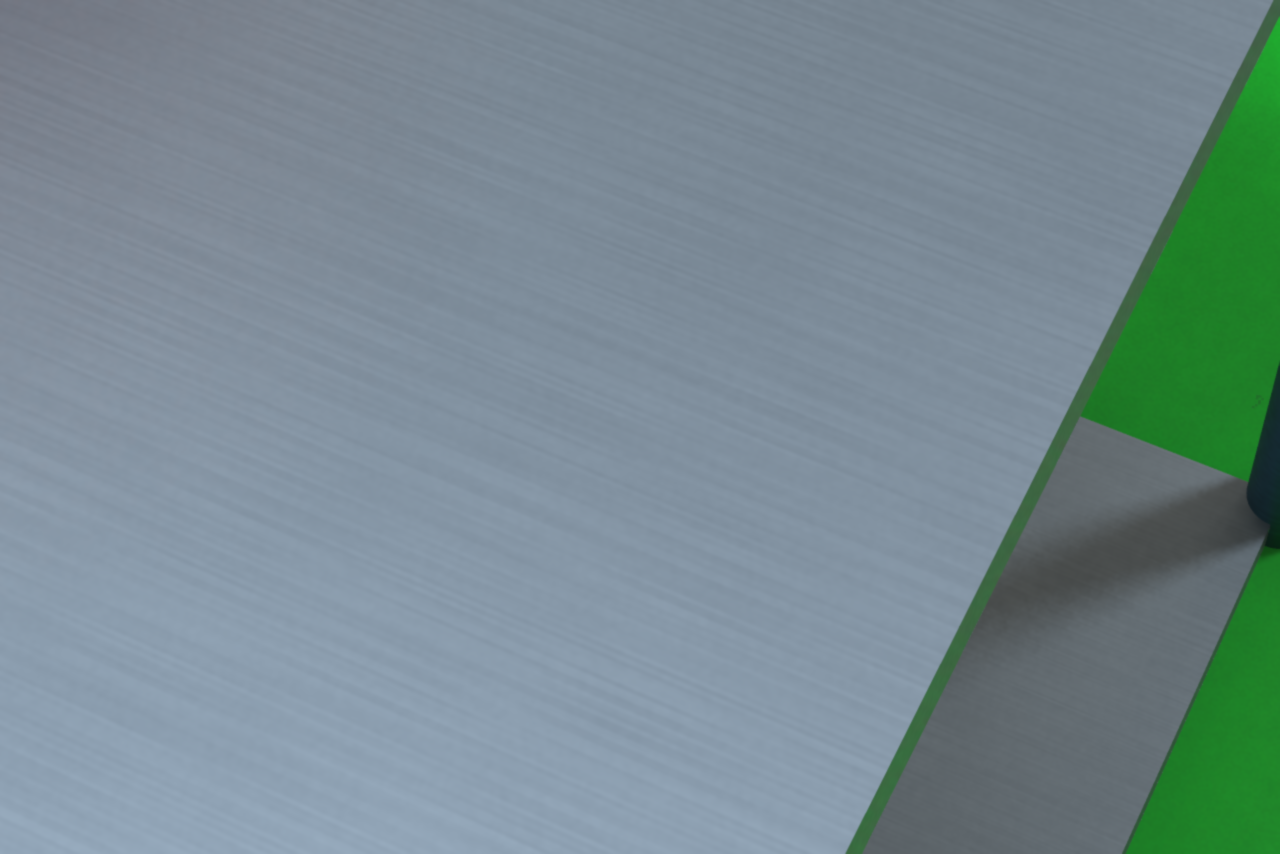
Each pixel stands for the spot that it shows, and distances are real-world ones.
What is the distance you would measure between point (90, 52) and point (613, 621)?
75 mm

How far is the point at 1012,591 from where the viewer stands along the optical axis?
51.6cm

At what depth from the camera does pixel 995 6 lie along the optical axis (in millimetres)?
276

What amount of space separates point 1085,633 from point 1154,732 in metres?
0.021

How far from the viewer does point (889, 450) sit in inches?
9.94

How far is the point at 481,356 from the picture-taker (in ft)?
0.848

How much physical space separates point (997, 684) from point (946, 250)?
253 mm

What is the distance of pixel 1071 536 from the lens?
20.51 inches

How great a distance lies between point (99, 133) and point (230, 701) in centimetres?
5.8

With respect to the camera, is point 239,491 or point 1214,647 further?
point 1214,647

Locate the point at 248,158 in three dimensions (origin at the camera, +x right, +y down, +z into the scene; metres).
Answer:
(-0.034, -0.023, 0.270)

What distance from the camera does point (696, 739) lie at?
239mm

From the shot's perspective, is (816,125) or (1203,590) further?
(1203,590)

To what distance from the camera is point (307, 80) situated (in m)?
0.275

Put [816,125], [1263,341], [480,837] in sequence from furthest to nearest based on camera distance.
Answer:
[1263,341]
[816,125]
[480,837]

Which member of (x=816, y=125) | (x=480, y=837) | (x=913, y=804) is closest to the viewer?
(x=480, y=837)

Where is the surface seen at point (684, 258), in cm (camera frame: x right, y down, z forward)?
(0.4, -1.4, 26.3)

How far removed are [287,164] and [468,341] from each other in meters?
0.025

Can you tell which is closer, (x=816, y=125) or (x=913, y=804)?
(x=816, y=125)

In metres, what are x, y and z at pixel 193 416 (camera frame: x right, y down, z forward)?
(-0.037, -0.001, 0.256)

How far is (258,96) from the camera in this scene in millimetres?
274

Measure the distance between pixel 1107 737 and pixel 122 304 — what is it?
0.897 feet

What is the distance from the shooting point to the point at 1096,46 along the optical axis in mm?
274
